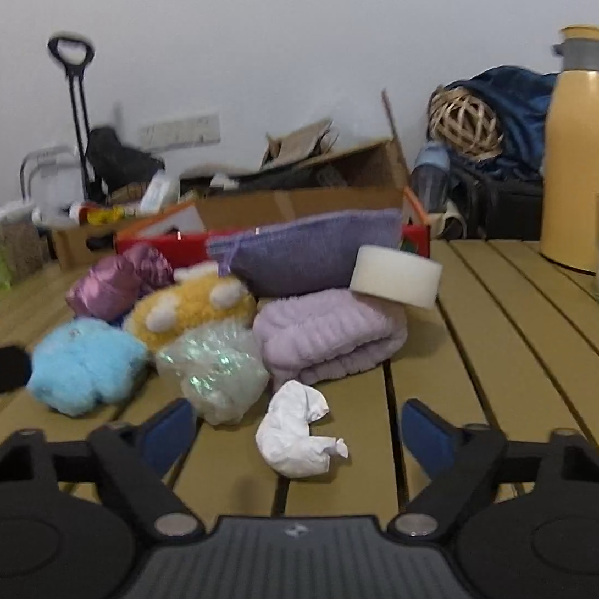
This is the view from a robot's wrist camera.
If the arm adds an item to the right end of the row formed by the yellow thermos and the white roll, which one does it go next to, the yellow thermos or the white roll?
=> The yellow thermos
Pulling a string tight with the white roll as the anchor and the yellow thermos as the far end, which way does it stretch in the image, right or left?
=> Right
